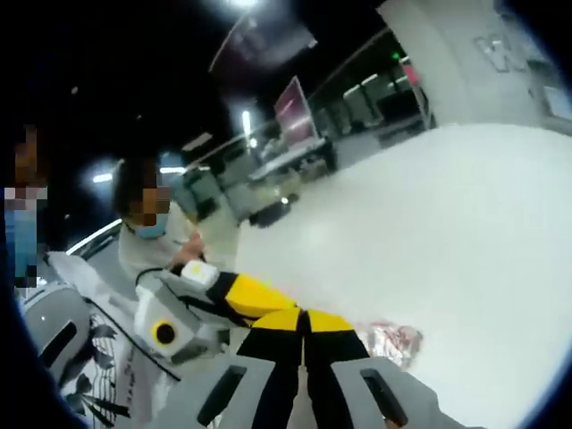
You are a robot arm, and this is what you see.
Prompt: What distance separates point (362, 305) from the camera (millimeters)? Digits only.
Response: 179

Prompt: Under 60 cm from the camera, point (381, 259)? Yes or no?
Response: Yes

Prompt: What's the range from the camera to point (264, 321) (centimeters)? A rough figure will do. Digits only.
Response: 9

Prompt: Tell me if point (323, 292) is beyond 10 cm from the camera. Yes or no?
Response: Yes

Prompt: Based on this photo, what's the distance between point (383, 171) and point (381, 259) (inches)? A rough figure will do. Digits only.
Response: 16

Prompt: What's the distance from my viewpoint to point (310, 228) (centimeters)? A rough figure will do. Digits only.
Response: 41

